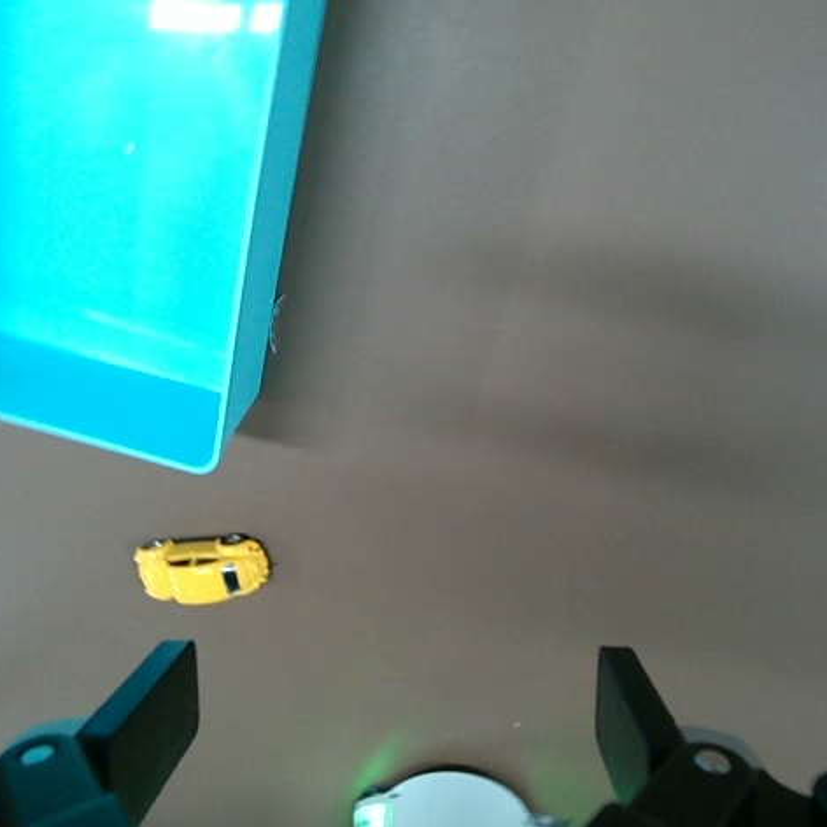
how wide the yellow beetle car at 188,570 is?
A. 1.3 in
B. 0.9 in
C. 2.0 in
C.
